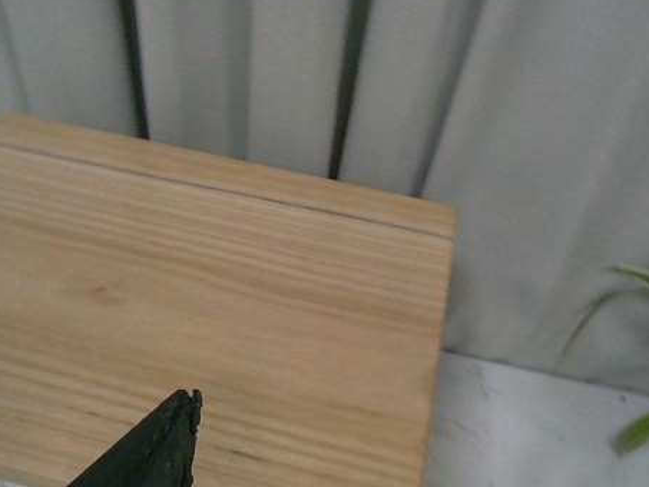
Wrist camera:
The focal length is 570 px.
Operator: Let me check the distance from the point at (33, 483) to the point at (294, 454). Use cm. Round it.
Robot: Approx. 9cm
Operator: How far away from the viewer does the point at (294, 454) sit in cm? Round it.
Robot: Approx. 22cm
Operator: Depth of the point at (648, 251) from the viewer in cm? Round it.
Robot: Approx. 45cm
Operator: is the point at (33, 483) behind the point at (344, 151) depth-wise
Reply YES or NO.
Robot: NO
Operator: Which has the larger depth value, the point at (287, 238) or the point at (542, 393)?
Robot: The point at (542, 393)
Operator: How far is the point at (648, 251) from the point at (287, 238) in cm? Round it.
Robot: Approx. 31cm
